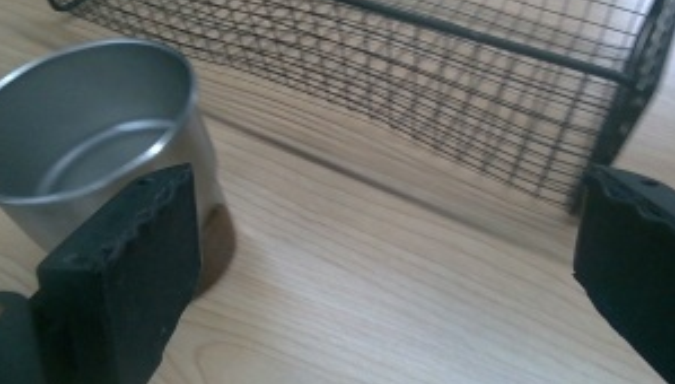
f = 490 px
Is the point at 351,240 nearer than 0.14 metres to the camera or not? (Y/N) N.
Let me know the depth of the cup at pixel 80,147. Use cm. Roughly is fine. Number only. 21
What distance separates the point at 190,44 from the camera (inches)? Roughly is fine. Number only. 13
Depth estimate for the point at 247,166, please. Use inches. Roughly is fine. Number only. 10
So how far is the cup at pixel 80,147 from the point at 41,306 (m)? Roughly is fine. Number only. 0.16
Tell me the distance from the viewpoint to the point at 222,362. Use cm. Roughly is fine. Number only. 19
